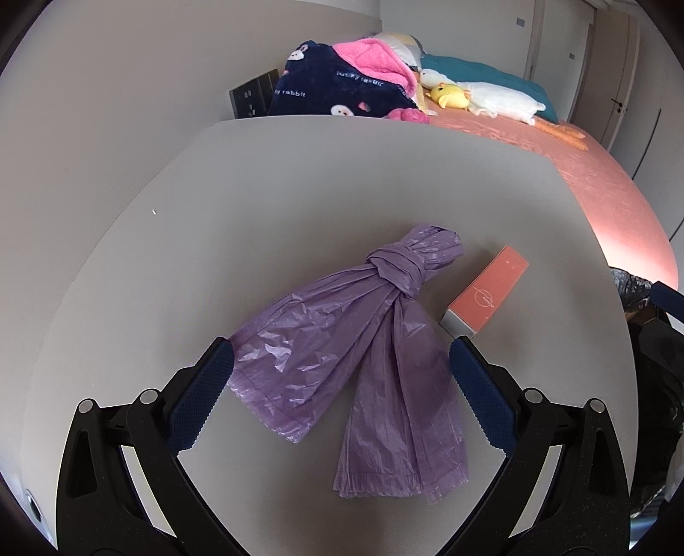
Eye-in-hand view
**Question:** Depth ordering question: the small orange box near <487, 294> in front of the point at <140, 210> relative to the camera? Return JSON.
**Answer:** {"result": true}

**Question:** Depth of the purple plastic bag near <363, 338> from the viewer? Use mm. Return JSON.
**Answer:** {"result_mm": 113}

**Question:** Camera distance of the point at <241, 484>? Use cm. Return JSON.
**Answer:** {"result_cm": 8.4}

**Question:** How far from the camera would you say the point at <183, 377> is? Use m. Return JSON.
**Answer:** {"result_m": 0.075}

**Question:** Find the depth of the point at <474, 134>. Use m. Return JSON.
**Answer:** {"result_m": 0.268}

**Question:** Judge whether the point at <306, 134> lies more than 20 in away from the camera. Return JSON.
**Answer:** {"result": false}

